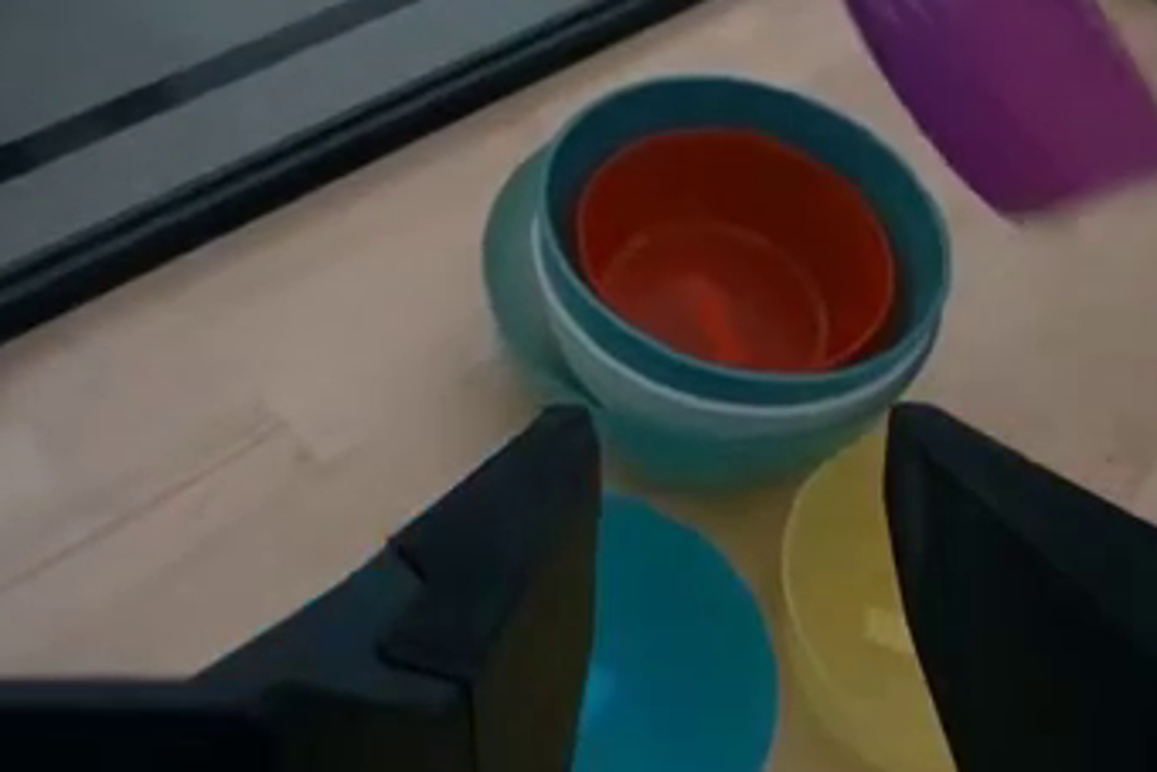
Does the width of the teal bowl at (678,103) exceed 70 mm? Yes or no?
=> yes
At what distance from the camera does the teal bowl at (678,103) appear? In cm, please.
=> approximately 43.3 cm
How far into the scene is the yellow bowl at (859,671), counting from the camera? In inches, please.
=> approximately 14.9 in
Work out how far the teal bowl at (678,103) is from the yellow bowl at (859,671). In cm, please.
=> approximately 21.9 cm
